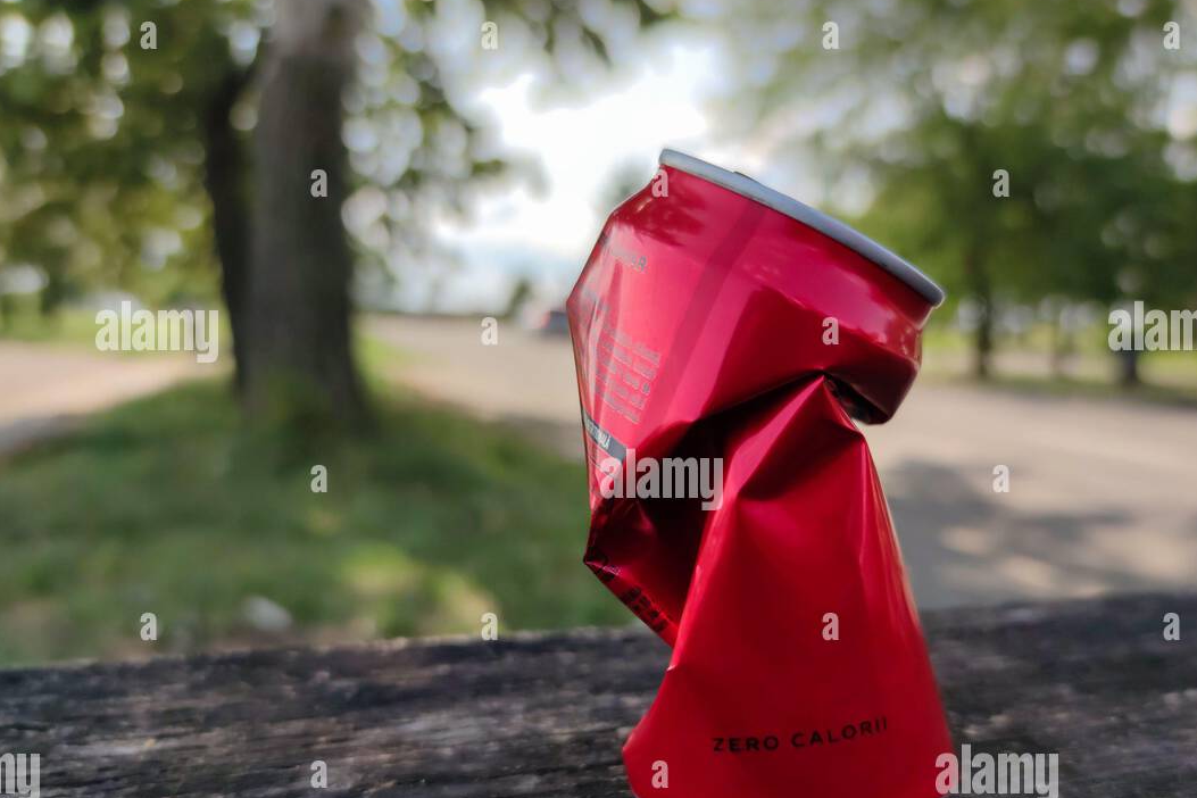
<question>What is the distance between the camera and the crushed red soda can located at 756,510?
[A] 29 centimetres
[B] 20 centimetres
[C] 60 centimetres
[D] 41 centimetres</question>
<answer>A</answer>
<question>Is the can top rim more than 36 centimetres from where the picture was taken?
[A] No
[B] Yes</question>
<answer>A</answer>
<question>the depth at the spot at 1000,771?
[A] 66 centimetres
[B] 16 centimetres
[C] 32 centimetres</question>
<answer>C</answer>
